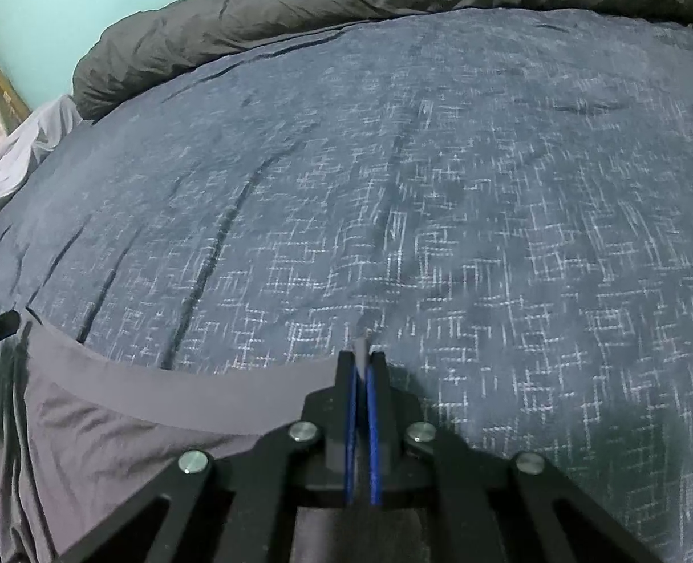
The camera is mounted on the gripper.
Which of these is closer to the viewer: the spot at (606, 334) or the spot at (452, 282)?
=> The spot at (606, 334)
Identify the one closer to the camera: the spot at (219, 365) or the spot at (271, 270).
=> The spot at (219, 365)
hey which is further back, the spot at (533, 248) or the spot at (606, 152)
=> The spot at (606, 152)
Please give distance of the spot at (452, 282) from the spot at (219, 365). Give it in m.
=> Approximately 0.121 m
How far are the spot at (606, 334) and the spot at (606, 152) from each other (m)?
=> Approximately 0.145 m
